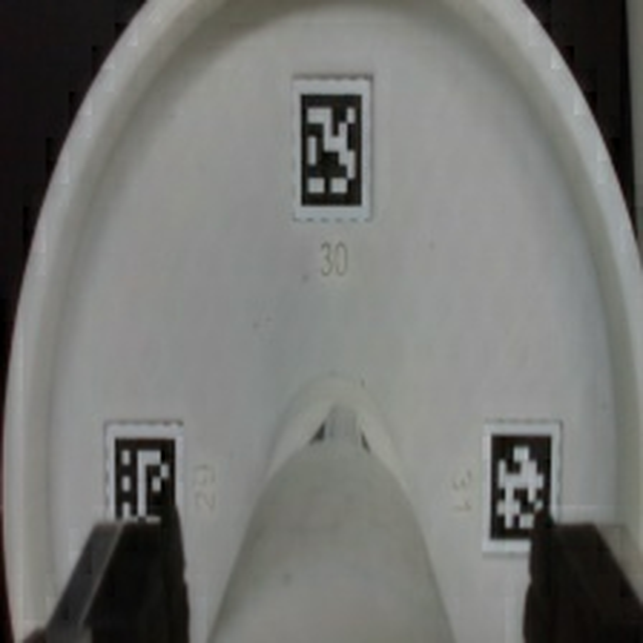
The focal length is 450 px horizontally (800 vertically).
farther one between the spot at pixel x=93, y=564 and the spot at pixel x=147, y=251 - The spot at pixel x=147, y=251.
the spot at pixel x=110, y=53 camera distance - 14.8 centimetres.
the spot at pixel x=93, y=564 → the spot at pixel x=469, y=182 length - 12.2 centimetres.
true distance the spot at pixel x=612, y=297 to the spot at pixel x=110, y=53 - 16.7 centimetres.
the spot at pixel x=216, y=472 z distance from camera - 15.2 centimetres.
lens-to-spot at pixel x=612, y=297 distance - 14.4 centimetres.
